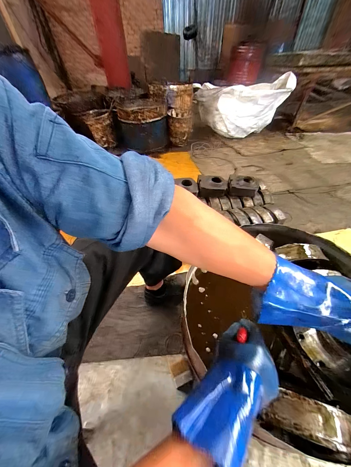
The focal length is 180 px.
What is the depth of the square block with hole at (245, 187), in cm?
123.8
